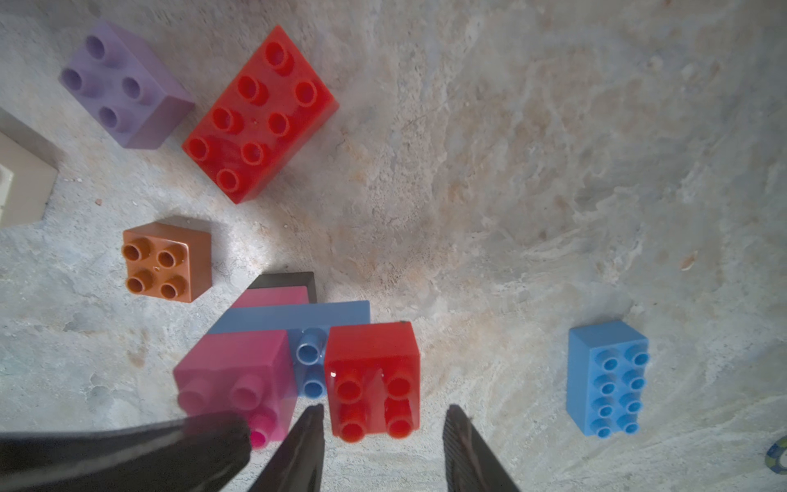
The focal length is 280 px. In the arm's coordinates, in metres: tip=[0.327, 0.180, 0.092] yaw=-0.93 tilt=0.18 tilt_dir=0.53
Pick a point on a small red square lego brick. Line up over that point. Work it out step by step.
Small red square lego brick: pixel (373, 356)
Where the gripper would land: (383, 418)
Error right in the image ≈ -0.003 m
Error up in the image ≈ 0.026 m
Image right, in the arm's axes = (cos(yaw), sin(yaw)) = (cos(-0.93), sin(-0.93)) = (0.598, -0.802)
Image up, in the arm's axes = (-sin(yaw), cos(yaw)) = (0.802, 0.598)
Move = error right × image right + error up × image up = -0.003 × (0.598, -0.802) + 0.026 × (0.802, 0.598) = (0.019, 0.018) m
Target = tip + move = (0.327, 0.180) + (0.019, 0.018) = (0.346, 0.198) m
Distance to move = √(0.019² + 0.018²) = 0.026 m
Lined up before moving (within 0.02 m)? 0.026 ≥ 0.02, so no
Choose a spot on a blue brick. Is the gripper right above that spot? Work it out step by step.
Blue brick: pixel (608, 349)
Where the gripper would land: (383, 418)
Error right in the image ≈ 0.128 m
Error up in the image ≈ -0.013 m, after correcting for the viewing angle (in raw pixels, the point is above the landing spot)
Image right, in the arm's axes = (cos(yaw), sin(yaw)) = (cos(-0.93), sin(-0.93)) = (0.598, -0.802)
Image up, in the arm's axes = (-sin(yaw), cos(yaw)) = (0.802, 0.598)
Move = error right × image right + error up × image up = 0.128 × (0.598, -0.802) + (-0.013) × (0.802, 0.598) = (0.066, -0.110) m
Target = tip + move = (0.327, 0.180) + (0.066, -0.110) = (0.393, 0.070) m
Distance to move = √(0.066² + (-0.110)²) = 0.128 m
Lined up (within 0.02 m)? 0.128 ≥ 0.02, so no
